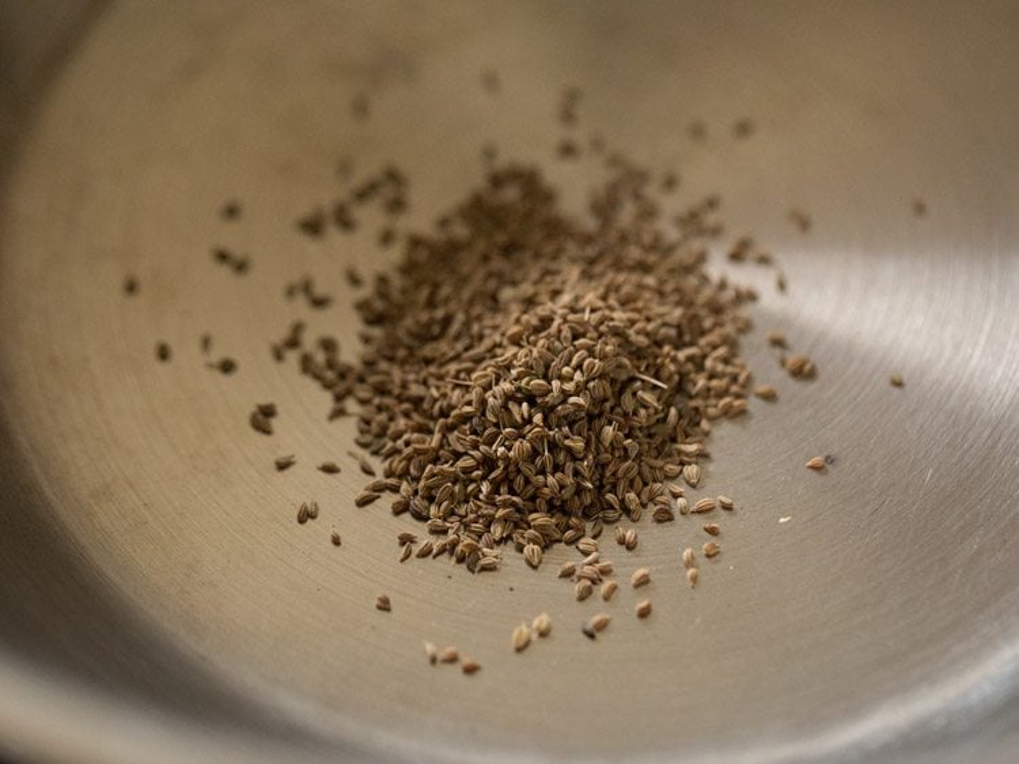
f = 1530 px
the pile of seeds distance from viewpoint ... 14.1 centimeters
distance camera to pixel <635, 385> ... 14.2 centimeters
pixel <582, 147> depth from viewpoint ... 16.9 centimeters
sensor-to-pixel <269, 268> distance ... 15.8 centimeters
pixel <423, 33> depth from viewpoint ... 17.4 centimeters
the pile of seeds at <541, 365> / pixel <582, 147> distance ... 3.8 centimeters
